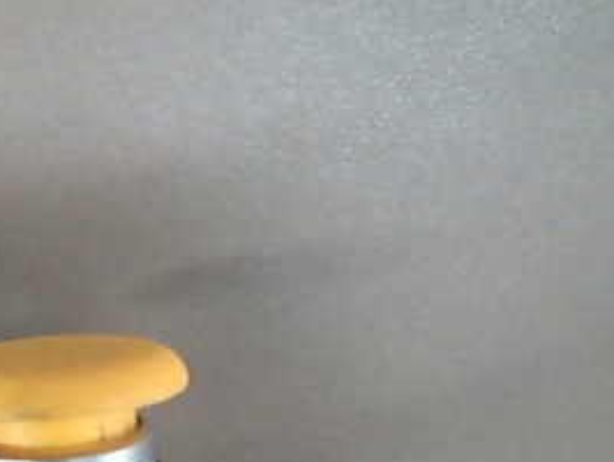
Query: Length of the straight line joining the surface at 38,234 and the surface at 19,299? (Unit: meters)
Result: 0.014
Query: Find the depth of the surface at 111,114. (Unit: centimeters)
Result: 17.4
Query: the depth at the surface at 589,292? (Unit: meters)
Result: 0.197
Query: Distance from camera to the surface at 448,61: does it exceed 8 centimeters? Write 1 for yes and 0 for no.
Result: 1
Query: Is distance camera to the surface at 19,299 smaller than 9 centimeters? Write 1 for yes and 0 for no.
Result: 0
